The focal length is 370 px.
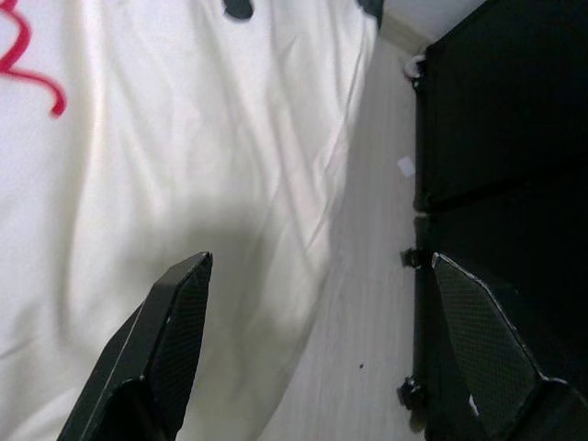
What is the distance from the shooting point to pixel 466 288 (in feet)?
0.295

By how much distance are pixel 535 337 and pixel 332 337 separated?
71.9 cm

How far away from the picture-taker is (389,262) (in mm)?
842

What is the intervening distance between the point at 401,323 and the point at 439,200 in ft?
0.970

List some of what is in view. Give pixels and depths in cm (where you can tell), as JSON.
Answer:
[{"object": "black cabinet", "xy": [496, 118]}, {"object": "pale floor", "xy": [368, 302], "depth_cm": 80.7}]

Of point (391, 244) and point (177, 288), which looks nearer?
point (177, 288)

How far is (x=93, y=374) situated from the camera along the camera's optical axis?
2.65 inches

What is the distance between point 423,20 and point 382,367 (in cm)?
82.4

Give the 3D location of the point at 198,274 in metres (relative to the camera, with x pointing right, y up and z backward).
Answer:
(-0.024, -0.015, -0.097)

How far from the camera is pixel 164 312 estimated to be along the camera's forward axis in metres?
0.078

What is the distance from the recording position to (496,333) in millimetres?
77

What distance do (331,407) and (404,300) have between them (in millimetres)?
282

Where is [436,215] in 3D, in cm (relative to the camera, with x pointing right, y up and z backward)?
(34.4, -0.1, -87.5)

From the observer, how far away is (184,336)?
0.084 m

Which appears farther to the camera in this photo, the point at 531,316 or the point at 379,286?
the point at 379,286

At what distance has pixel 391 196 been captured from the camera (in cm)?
87.1

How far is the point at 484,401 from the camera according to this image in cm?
7.9
